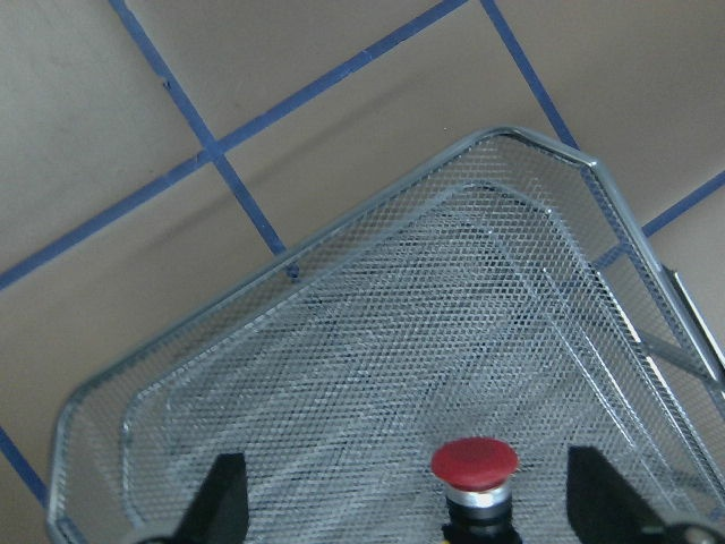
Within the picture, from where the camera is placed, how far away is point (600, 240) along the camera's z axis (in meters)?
0.426

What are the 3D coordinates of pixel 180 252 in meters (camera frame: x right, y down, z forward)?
(-0.135, -0.015, 0.386)

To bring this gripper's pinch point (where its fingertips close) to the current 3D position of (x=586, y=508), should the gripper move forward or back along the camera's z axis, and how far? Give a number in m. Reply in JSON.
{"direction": "back", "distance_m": 0.027}

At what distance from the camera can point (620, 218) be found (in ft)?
0.731

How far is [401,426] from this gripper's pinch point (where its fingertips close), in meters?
0.237

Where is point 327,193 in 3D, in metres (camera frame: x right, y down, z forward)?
(-0.028, -0.059, 0.397)

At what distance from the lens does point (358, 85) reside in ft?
1.303

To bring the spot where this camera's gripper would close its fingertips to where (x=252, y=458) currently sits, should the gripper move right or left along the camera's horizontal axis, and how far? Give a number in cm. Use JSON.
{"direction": "left", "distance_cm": 9.4}

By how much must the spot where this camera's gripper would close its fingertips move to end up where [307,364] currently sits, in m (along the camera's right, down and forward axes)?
(-0.054, 0.011, 0.229)

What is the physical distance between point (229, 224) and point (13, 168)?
0.154m

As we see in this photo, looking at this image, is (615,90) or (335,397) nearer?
(335,397)

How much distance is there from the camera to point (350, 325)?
0.392m

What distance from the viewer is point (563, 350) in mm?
408

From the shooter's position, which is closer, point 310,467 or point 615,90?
point 310,467

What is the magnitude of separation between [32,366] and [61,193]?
126 millimetres

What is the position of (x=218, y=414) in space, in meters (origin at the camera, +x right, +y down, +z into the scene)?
(-0.107, 0.103, 0.383)

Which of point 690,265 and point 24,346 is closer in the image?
point 24,346

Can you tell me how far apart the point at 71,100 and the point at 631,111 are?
1.400ft

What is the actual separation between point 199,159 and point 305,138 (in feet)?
0.257

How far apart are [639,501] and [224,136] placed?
0.350 metres

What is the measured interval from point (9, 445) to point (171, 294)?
158 millimetres

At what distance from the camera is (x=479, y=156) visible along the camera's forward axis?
41.0 centimetres

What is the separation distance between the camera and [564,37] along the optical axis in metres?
0.416

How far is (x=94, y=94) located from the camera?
37.4cm

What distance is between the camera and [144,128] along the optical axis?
37.9 cm
